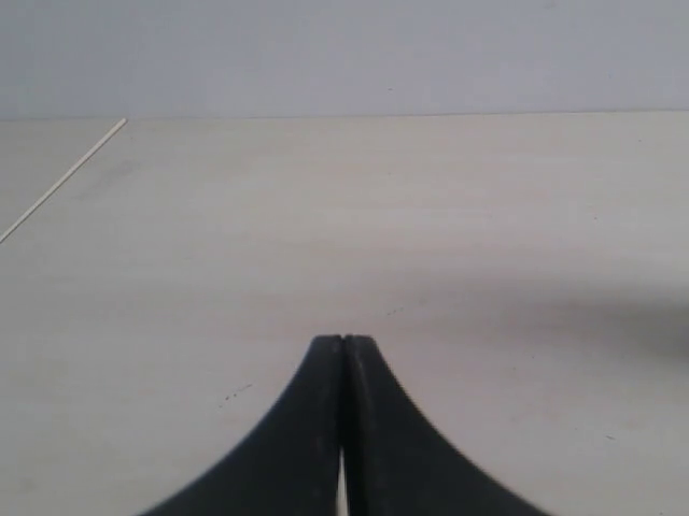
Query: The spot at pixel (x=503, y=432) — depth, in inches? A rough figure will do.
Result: 12 inches
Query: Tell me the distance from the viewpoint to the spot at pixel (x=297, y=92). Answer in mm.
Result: 650 millimeters
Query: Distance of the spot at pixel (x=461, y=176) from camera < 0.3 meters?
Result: no
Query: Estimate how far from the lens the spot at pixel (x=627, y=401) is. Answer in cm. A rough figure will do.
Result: 31 centimeters
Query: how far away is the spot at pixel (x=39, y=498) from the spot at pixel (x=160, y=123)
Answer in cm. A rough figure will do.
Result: 49 centimeters
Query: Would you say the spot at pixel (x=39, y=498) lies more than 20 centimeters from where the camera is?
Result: yes
